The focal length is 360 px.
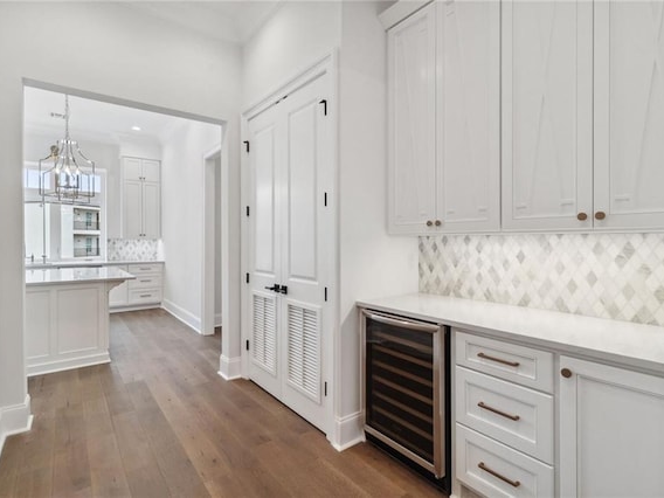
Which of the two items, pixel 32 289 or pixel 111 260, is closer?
pixel 32 289

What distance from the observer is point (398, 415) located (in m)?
2.07

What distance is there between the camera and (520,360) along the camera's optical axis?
61.5 inches

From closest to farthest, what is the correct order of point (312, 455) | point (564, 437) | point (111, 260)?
1. point (564, 437)
2. point (312, 455)
3. point (111, 260)

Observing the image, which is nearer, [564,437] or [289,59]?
[564,437]

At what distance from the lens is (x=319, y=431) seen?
97.0 inches

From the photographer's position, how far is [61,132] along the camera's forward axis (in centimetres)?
624

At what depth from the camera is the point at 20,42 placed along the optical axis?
2440mm

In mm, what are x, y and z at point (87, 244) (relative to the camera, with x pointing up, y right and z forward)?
(77, -4672, 6795)

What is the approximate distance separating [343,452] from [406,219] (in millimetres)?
1508

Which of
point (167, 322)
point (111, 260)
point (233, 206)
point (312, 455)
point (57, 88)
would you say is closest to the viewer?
point (312, 455)

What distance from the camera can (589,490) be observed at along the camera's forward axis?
1383 mm

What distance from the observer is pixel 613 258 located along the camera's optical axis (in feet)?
5.97

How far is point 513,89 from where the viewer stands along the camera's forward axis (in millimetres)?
1799

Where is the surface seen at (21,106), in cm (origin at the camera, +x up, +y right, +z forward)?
(99, -216, 247)

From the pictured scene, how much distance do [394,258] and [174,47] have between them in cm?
259

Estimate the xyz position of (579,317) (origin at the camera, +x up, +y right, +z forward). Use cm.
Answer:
(-35, 127, 188)

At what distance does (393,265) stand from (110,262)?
5.89 meters

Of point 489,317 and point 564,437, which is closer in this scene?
point 564,437

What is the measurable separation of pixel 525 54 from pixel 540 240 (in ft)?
3.20

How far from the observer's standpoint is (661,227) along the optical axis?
1.41 metres

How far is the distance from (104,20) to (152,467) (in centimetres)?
318

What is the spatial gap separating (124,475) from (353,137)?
7.84 feet
